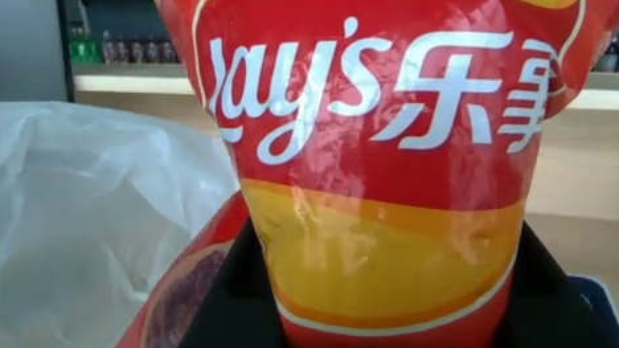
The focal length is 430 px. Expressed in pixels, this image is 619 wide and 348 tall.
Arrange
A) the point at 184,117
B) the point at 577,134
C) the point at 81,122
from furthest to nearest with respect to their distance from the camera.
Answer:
1. the point at 184,117
2. the point at 577,134
3. the point at 81,122

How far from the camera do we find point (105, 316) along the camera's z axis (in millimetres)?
365

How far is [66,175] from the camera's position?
0.335 meters

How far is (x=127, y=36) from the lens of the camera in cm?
212.0

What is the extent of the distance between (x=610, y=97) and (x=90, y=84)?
57.1 cm

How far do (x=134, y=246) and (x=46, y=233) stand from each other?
71 mm

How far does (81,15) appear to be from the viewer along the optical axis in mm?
2195

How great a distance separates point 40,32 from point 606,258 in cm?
69.5

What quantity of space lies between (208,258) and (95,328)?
0.951 ft

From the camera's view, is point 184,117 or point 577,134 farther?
point 184,117

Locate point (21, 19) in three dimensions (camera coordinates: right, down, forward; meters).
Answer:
(-0.339, -0.184, 0.546)

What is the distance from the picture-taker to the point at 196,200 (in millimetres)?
380

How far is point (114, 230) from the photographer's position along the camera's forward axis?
376mm

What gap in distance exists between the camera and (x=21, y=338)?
0.334 m

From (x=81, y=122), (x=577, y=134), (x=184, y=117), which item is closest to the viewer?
(x=81, y=122)

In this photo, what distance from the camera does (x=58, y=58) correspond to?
0.544m

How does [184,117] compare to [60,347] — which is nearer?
[60,347]

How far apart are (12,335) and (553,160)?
0.565 meters

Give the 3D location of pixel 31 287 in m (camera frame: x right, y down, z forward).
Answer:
(-0.208, 0.086, 0.342)

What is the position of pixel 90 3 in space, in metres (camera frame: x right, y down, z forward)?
(-1.035, -0.813, 2.166)

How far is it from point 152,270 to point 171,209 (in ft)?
0.221

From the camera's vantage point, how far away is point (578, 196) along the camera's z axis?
0.518 m
